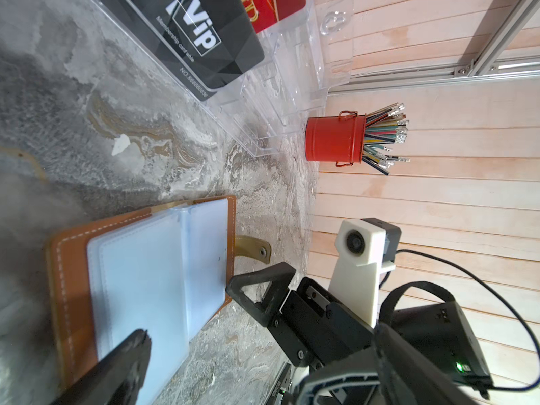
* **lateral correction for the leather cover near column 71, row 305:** Left.
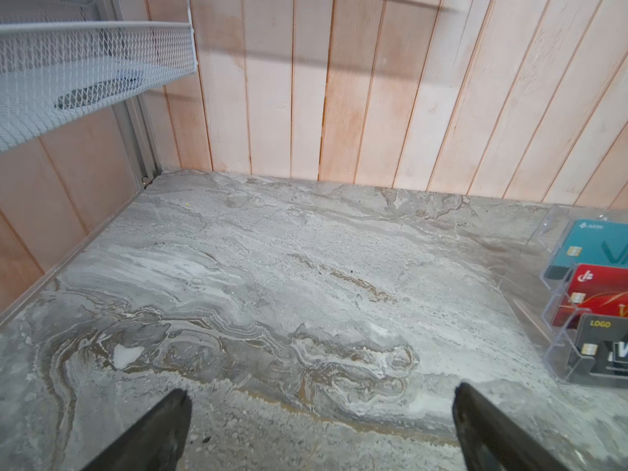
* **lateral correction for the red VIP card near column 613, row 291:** Right.
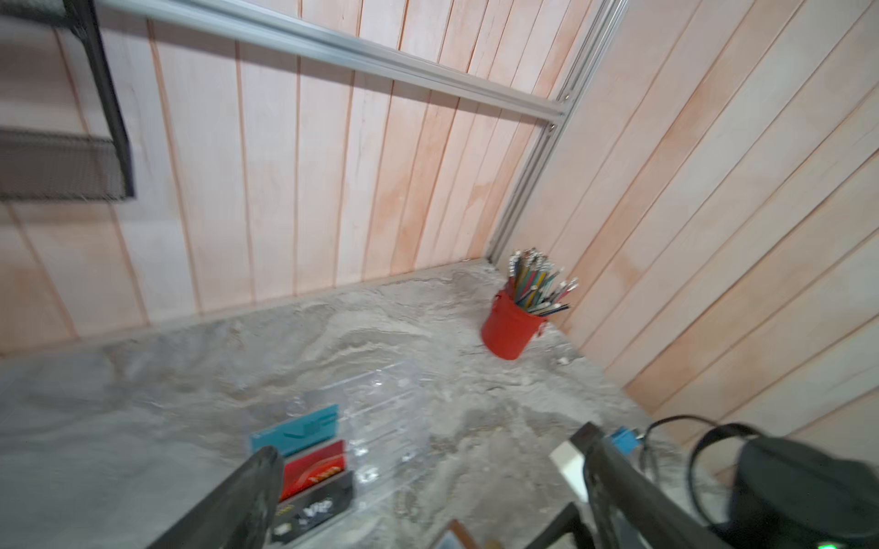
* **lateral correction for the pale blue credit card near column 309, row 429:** Left.
